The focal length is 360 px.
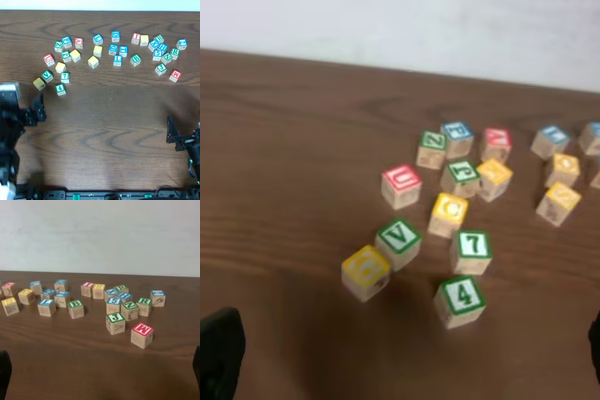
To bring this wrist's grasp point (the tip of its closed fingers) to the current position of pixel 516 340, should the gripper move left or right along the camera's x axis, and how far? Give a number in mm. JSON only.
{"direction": "right", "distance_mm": 96}

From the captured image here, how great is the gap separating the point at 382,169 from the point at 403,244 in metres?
0.12

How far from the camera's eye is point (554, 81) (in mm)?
564

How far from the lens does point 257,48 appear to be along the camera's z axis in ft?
1.76

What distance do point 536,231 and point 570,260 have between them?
44 millimetres

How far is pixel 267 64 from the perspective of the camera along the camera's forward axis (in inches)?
20.52

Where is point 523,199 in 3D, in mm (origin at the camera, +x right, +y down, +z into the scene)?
(140, -1, 407)

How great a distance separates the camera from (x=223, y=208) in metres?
0.36

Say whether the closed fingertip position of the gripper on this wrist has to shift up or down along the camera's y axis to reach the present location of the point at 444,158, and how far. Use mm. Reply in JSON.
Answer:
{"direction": "up", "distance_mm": 84}

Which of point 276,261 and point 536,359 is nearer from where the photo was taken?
point 536,359

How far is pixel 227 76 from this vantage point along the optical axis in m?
0.49

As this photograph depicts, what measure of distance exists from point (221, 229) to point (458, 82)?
38.4 centimetres

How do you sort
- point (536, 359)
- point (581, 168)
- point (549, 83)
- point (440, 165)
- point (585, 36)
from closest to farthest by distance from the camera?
1. point (536, 359)
2. point (440, 165)
3. point (581, 168)
4. point (585, 36)
5. point (549, 83)

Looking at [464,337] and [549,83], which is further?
[549,83]

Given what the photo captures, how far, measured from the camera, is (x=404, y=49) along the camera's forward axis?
53.1cm

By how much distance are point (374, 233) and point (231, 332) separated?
0.27 metres

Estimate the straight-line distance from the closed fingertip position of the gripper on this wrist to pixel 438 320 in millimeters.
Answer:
227

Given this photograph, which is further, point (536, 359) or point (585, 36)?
point (585, 36)

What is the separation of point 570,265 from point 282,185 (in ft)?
1.01

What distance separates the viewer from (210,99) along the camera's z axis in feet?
1.52

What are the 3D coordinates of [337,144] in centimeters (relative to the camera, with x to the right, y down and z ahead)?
(-7.4, -6.5, 43.3)

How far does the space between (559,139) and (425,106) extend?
0.18 m

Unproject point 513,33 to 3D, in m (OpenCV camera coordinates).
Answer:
(0.163, -0.237, 0.507)

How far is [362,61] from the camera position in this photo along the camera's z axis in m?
0.55

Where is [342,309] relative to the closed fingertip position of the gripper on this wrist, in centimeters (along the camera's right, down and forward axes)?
(-5.1, 5.9, 21.3)

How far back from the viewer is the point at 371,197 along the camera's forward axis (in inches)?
15.27

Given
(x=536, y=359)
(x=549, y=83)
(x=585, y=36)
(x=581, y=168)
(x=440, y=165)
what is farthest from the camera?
(x=549, y=83)
